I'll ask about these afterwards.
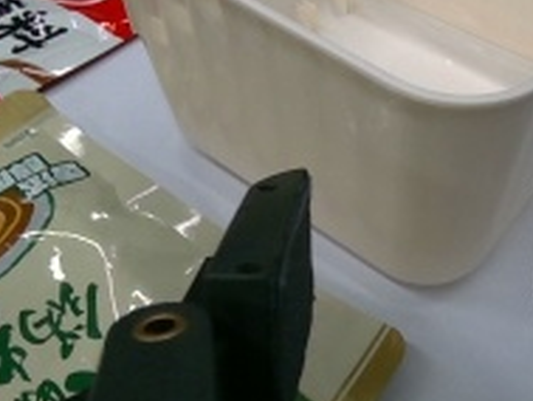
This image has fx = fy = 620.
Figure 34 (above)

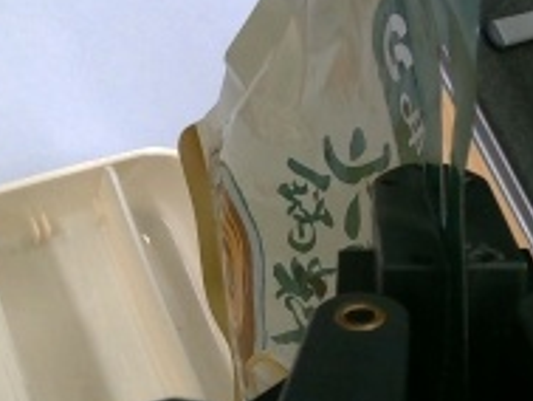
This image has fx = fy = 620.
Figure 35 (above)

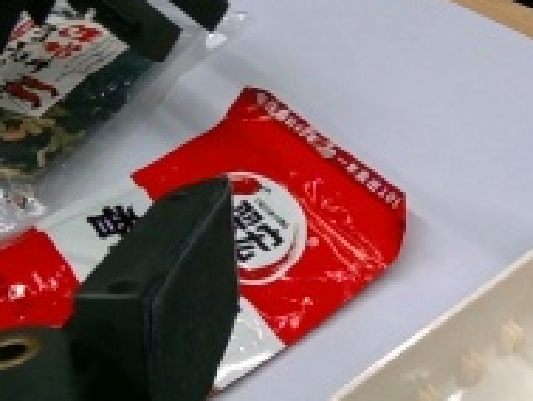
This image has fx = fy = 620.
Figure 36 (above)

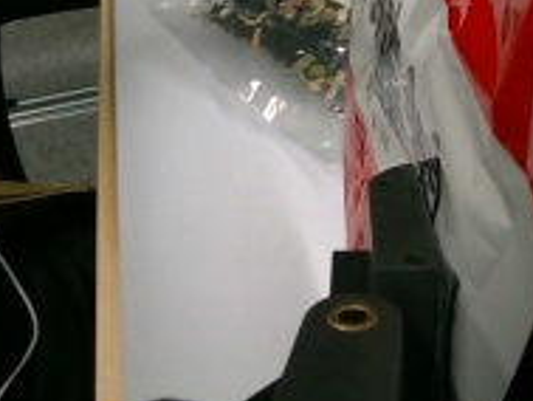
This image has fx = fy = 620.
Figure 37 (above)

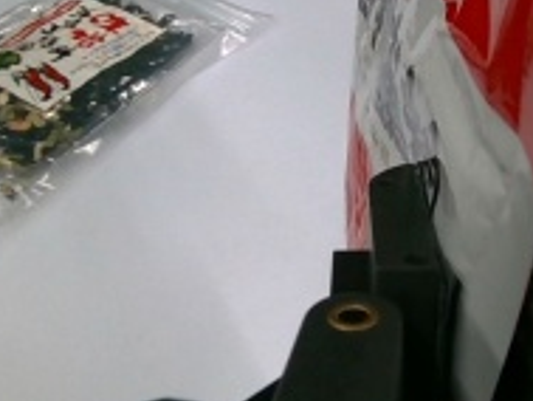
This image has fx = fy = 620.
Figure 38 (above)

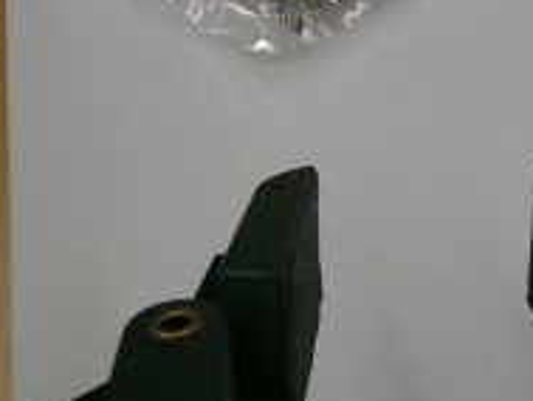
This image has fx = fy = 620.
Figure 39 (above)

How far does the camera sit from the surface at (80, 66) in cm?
28.9 cm
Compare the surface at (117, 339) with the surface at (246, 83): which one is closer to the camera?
the surface at (117, 339)
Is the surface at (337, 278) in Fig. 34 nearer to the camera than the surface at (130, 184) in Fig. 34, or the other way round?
the surface at (337, 278) in Fig. 34
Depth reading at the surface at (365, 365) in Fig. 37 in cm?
6.3 cm
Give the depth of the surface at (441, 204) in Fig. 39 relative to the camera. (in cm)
23.0 cm
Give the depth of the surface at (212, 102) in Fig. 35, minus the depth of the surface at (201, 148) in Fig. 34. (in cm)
10.2 cm
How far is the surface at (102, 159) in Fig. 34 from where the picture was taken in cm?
24.4 cm
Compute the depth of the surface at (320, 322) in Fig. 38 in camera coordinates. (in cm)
7.1 cm
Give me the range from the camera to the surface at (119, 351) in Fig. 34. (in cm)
6.9 cm
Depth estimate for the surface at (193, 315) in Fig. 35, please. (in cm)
29.0 cm
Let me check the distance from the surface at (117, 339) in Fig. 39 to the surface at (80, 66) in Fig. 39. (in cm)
13.7 cm
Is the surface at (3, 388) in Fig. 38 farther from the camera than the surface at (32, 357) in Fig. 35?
yes
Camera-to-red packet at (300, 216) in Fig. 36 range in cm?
34.2 cm
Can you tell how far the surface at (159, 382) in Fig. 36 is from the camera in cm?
7.1 cm
